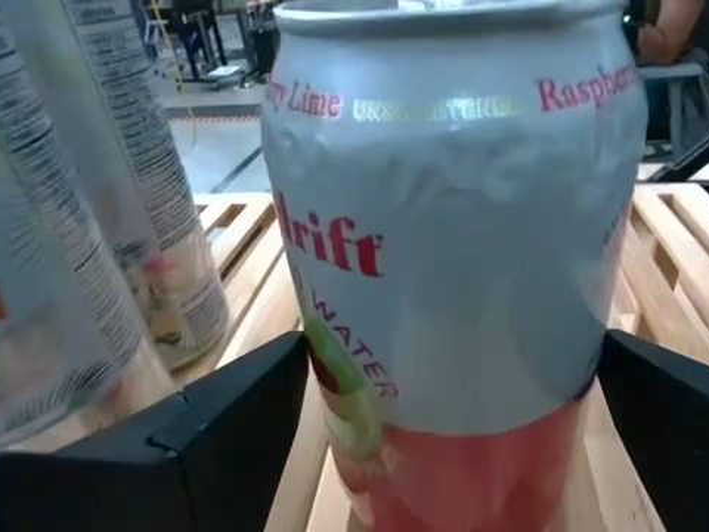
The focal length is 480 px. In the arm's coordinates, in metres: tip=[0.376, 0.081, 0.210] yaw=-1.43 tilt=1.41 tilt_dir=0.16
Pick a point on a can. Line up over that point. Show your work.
Can: pixel (440, 296)
Where the gripper would land: (464, 496)
Offset right in the picture ≈ -0.003 m
Offset up in the picture ≈ -0.031 m, after correcting for the viewing angle (in raw pixels, the point is above the landing spot)
Picture right, in the arm's axes = (cos(yaw), sin(yaw)) = (cos(-1.43), sin(-1.43)) = (0.140, -0.990)
Picture up, in the arm's axes = (-sin(yaw), cos(yaw)) = (0.990, 0.140)
Move = offset right × picture right + offset up × picture up = -0.003 × (0.140, -0.990) + (-0.031) × (0.990, 0.140) = (-0.031, -0.001) m
New position = tip + move = (0.376, 0.081) + (-0.031, -0.001) = (0.345, 0.080) m
Distance to move = √((-0.031)² + (-0.001)²) = 0.031 m
Lined up to begin with (within 0.02 m)? 0.031 ≥ 0.02, so no
